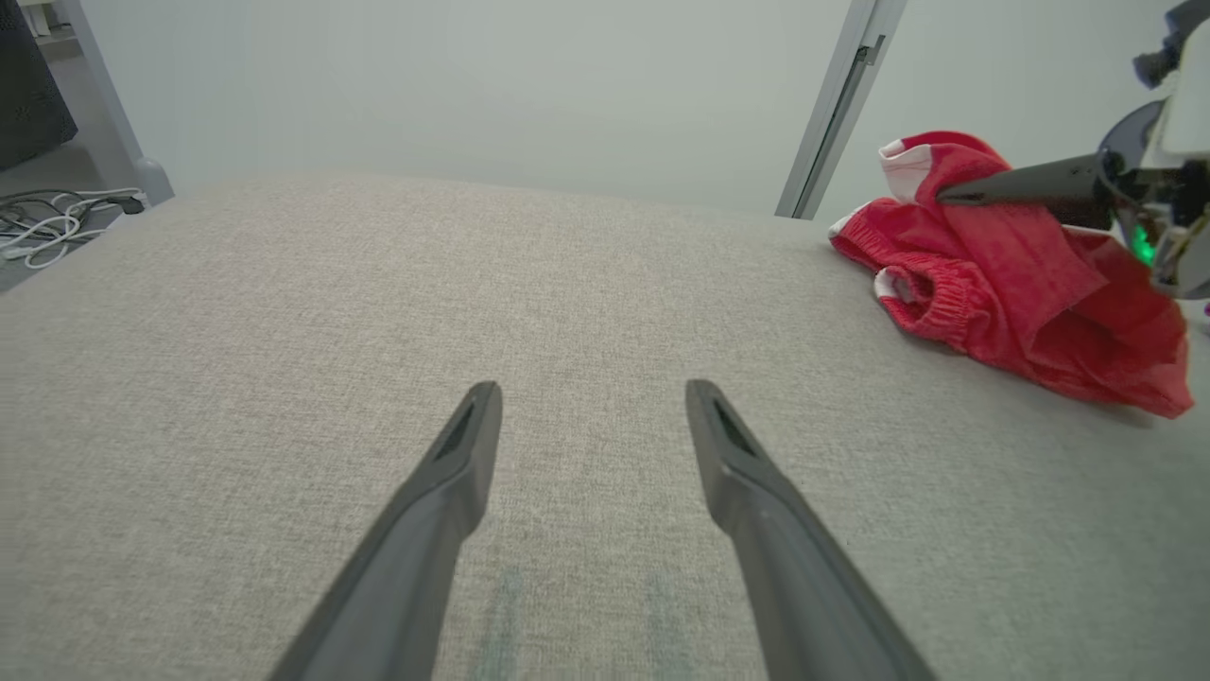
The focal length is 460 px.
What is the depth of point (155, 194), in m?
0.71
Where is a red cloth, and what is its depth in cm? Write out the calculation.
Pixel: (1014, 287)
Edges: (976, 359), (1072, 230)
Apparent size = sqrt((1072 - 976)^2 + (359 - 230)^2) = 161 px
Physical size: about 7.8 cm
Distance from the camera = focal length * physical size / apparent size = 460 * 7.8 / 161 = 22.3 cm
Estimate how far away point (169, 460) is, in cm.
16.6
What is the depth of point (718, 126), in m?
0.65
